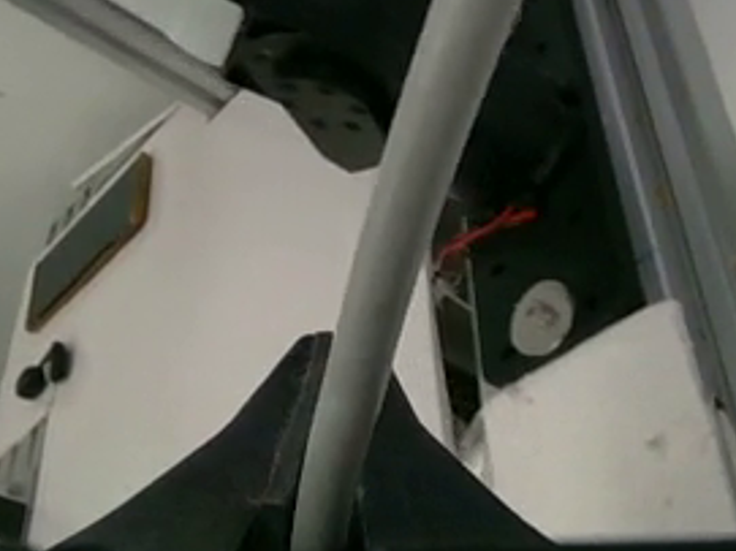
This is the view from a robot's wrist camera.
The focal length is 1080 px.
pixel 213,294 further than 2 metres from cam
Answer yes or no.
no
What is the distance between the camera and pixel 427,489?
Roughly 0.090 metres.
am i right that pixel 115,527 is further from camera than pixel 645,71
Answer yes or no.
no
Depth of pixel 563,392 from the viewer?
Roughly 0.371 metres.
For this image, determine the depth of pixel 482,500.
Close to 0.089 metres.
